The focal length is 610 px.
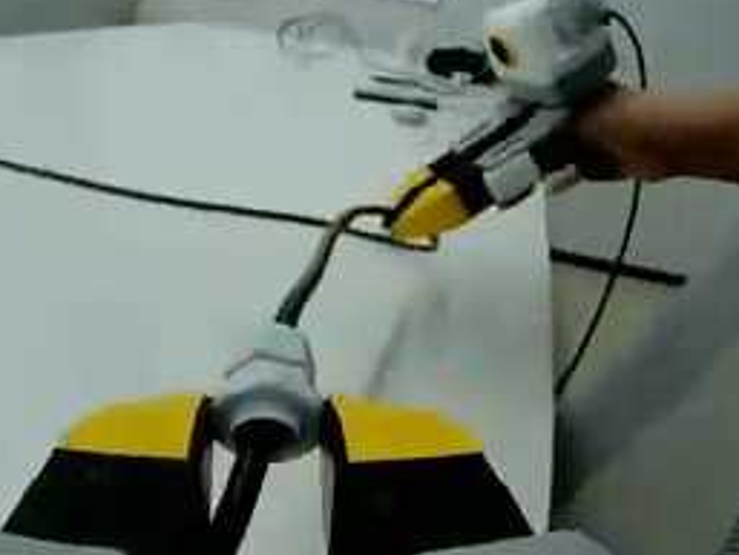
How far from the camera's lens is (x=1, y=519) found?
0.20 m

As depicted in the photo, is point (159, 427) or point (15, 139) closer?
point (159, 427)

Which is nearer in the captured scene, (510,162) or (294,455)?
(294,455)

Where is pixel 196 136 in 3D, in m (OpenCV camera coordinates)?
(-0.215, -0.174, 0.721)

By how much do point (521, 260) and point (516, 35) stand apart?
0.24 m

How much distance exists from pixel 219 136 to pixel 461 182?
0.46 metres

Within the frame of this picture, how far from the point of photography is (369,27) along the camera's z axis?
2298mm

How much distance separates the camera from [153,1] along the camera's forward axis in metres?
2.43

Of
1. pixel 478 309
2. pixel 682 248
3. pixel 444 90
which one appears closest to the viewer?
pixel 478 309

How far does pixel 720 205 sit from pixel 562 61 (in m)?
2.37

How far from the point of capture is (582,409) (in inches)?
13.39

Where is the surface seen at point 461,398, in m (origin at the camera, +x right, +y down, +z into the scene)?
(0.055, 0.072, 0.350)

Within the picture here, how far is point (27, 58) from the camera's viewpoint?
3.176ft

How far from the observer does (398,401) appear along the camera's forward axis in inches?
13.40

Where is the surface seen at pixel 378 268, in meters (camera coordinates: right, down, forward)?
(0.007, -0.007, 0.486)

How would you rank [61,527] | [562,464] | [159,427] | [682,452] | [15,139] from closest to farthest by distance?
[61,527] < [159,427] < [682,452] < [562,464] < [15,139]

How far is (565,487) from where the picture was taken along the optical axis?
1.034 feet

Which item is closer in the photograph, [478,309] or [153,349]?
[153,349]

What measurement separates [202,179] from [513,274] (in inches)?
12.42

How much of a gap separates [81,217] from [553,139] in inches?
14.35

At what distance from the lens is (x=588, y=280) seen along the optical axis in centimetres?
243.5

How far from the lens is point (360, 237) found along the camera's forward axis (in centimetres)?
53.5

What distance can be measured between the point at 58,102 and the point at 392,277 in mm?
570
